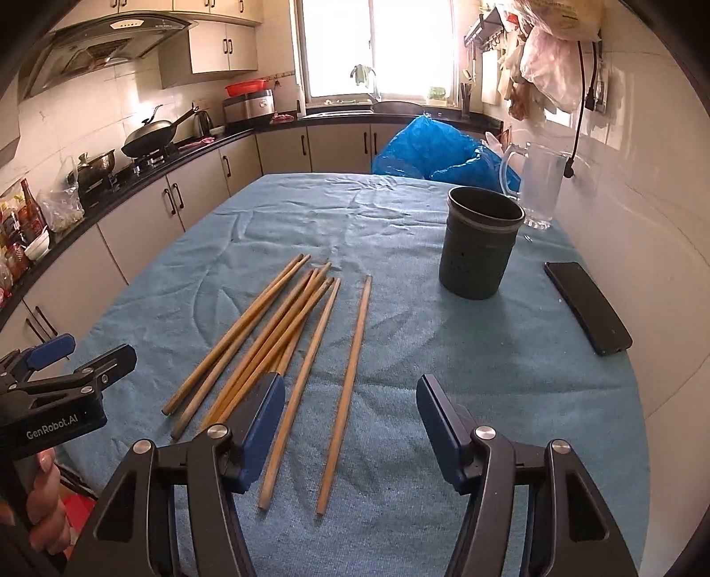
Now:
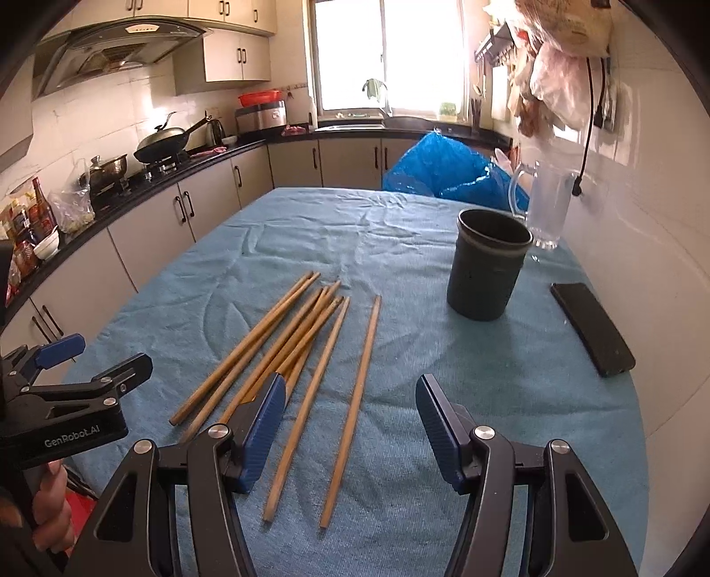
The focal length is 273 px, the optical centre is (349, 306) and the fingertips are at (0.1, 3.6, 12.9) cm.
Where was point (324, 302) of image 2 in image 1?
[315, 284]
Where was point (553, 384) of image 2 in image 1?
[549, 362]
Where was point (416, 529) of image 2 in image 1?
[415, 513]
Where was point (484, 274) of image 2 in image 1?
[477, 251]
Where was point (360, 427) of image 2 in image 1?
[354, 408]
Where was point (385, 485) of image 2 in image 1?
[381, 468]
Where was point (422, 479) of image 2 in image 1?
[419, 461]
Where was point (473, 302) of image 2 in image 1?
[466, 281]
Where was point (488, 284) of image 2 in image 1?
[480, 262]
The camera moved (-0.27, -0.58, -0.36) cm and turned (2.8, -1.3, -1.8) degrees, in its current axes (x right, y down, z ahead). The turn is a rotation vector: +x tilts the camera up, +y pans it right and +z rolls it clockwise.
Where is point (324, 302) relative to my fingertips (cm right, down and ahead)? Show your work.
Same point in image 1: (315, 284)
Lens distortion: small
With the camera's turn undone = (315, 284) rotated by (-2.8, 1.3, 1.8) degrees = (322, 296)
Disparity in y = 296 - 302 = -6 px, too small to triangulate
Depth by eye ≈ 30.1 cm
Right of the camera = (x - centre x) × depth / focal length = (324 - 349) × 30.1 / 273 = -2.8 cm
Down from the camera = (y - centre y) × depth / focal length = (302 - 306) × 30.1 / 273 = -0.4 cm
From the fingertips = (right, down, depth) - fingertips = (-2.8, -0.4, 30.1) - (0.1, 3.6, 12.9) = (-2.9, -4.0, 17.2) cm
Between the fingers? no
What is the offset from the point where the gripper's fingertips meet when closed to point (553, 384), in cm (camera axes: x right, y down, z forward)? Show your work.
Same point in image 1: (549, 362)
Lens distortion: too large to triangulate
Depth by eye ≈ 20.3 cm
Right of the camera ≈ 19.9 cm
Down from the camera ≈ 7.6 cm
From the fingertips = (right, down, depth) - fingertips = (19.9, 7.6, 20.3) - (0.1, 3.6, 12.9) = (19.8, 4.0, 7.4) cm
Between the fingers? no
